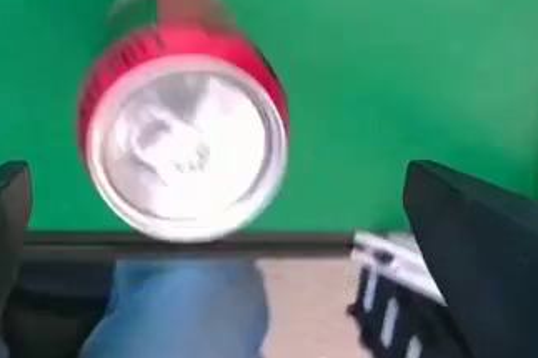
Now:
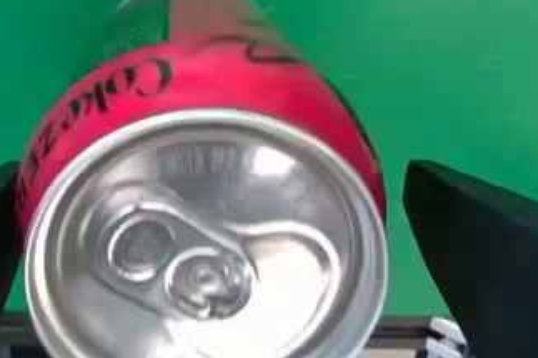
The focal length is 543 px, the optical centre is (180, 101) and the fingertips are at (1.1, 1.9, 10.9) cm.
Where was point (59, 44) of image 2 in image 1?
[66, 16]
